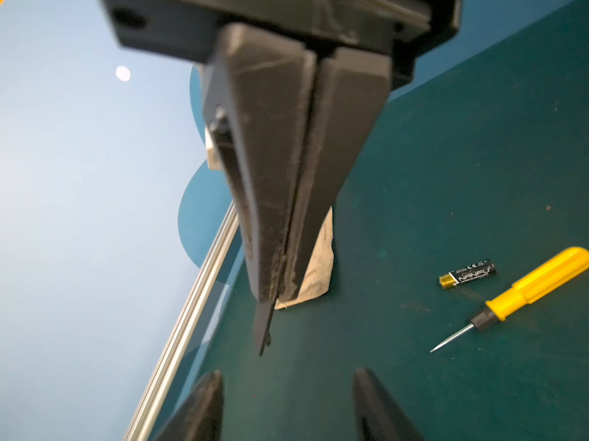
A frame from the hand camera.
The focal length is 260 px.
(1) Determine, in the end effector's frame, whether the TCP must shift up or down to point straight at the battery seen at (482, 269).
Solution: down
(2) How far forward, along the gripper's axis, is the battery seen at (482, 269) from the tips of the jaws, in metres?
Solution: 0.147 metres
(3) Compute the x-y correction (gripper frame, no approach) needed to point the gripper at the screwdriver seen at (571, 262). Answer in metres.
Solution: right by 0.229 metres and down by 0.034 metres
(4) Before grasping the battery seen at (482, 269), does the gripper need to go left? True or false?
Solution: false
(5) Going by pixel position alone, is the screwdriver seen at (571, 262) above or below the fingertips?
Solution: above
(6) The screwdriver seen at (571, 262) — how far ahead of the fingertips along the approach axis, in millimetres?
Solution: 114 millimetres
